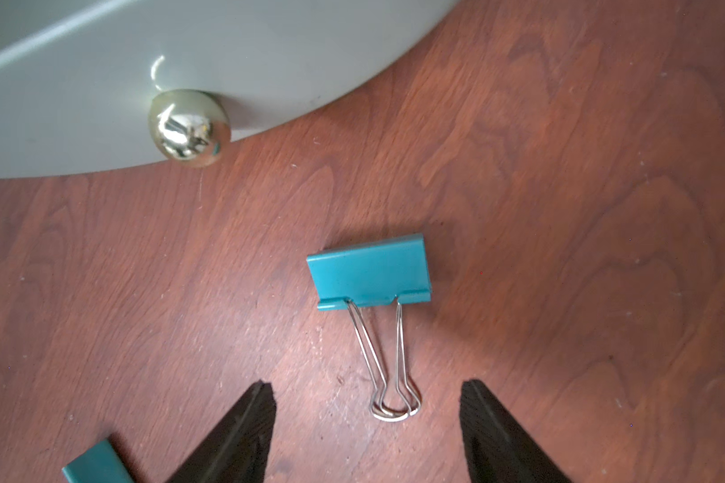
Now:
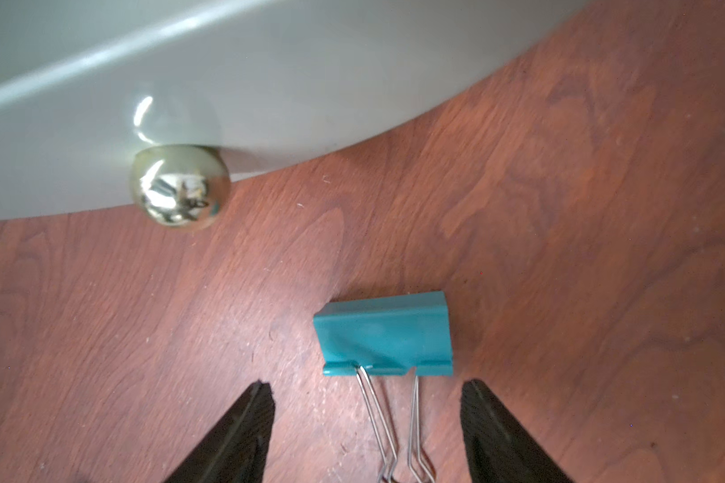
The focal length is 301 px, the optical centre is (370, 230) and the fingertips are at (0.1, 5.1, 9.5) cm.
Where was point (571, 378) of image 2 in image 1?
[537, 303]
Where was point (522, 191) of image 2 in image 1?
[489, 140]
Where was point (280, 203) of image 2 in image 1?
[276, 165]
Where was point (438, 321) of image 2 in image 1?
[417, 254]
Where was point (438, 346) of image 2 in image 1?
[418, 277]
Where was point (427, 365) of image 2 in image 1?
[408, 294]
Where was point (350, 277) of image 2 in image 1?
[340, 227]
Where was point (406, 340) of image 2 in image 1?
[390, 273]
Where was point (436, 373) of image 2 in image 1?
[416, 300]
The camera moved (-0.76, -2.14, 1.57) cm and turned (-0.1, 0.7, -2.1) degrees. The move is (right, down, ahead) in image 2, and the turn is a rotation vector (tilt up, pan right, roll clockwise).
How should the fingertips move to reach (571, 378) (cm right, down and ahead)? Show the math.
In image 1: (537, 303)
Lens distortion: small
Without the rotation = (537, 303) rotated by (0.1, -0.7, 2.1) degrees = (529, 308)
Parallax in y = 308 - 378 = -70 px
Pixels from centre = 308 - 230 = 78 px
Depth = (focal length · move down - pixels from centre · move ahead) / parallax = (301 · (-2.14) - 78 · 1.57) / (-70) = (-644.14 - 122.46) / (-70) = -766.6 / (-70) = 11.0 cm
Right of the camera ≈ 7.4 cm
Down from the camera ≈ 5.0 cm
Offset = (right, down, depth) - fingertips = (7.4, 5.0, 11.0) - (0.1, 5.1, 9.5) = (7.3, -0.1, 1.5) cm
Between the fingers? no
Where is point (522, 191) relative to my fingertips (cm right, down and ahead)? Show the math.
In image 1: (489, 140)
Lens distortion: small, but non-square pixels can throw off triangulation
Depth by eye ≈ 11.9 cm
Right of the camera ≈ 6.1 cm
Down from the camera ≈ -1.4 cm
Offset = (right, down, depth) - fingertips = (6.1, -1.4, 11.9) - (0.1, 5.1, 9.5) = (6.0, -6.5, 2.4) cm
Between the fingers? no
